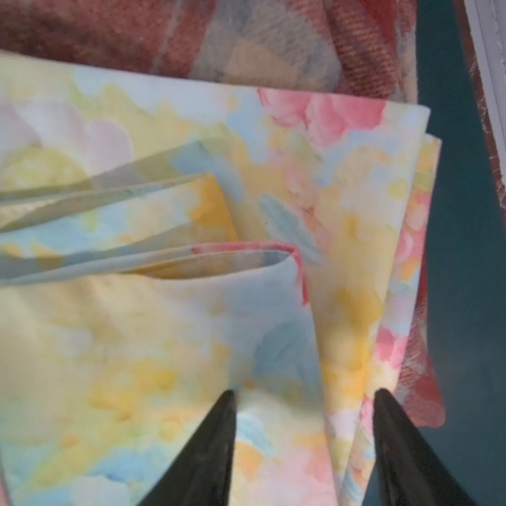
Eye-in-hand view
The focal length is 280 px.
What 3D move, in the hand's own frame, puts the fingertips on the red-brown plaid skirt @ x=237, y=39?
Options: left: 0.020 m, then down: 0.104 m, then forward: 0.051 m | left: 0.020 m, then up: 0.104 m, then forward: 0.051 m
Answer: left: 0.020 m, then up: 0.104 m, then forward: 0.051 m
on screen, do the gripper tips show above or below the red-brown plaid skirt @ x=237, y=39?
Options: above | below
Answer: below
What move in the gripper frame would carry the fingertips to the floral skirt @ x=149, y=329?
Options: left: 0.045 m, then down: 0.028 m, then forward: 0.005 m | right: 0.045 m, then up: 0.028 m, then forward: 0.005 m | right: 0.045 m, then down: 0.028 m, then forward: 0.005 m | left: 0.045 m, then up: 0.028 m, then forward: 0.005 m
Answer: left: 0.045 m, then up: 0.028 m, then forward: 0.005 m
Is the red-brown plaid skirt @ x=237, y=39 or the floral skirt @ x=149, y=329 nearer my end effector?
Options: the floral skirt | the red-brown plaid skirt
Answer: the floral skirt
